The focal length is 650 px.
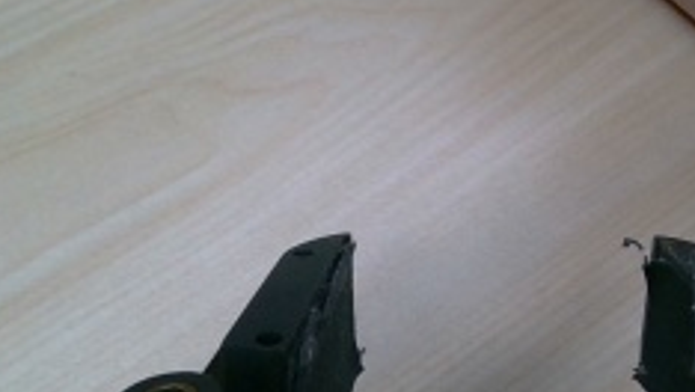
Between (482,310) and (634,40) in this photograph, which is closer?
(482,310)

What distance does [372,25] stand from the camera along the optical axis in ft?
0.580

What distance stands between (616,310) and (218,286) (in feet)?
0.282

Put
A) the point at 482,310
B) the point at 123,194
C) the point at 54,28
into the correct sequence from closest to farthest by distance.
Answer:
the point at 482,310 → the point at 123,194 → the point at 54,28

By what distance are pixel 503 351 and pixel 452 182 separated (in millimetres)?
42

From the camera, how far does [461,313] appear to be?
0.437 feet

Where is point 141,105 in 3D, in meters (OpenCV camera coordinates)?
(-0.050, -0.022, 0.171)

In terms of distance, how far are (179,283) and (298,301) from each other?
0.231ft

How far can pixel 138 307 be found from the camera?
144 millimetres

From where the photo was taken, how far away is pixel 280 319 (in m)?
0.078

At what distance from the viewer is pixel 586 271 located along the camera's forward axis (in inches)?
5.28

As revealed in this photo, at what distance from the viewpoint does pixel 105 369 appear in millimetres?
138

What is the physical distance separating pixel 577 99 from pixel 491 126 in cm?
2.3

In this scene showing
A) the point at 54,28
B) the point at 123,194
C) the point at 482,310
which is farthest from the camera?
the point at 54,28

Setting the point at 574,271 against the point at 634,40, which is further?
the point at 634,40

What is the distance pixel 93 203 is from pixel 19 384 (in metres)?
0.043

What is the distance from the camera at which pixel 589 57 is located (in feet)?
0.535

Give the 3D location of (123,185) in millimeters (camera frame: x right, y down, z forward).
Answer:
(-51, -2, 161)

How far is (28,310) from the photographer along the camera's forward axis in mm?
148

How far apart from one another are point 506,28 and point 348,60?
0.043m

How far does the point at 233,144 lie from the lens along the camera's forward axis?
0.162m

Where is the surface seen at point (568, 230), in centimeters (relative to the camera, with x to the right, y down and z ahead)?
(5.0, 0.8, 13.9)
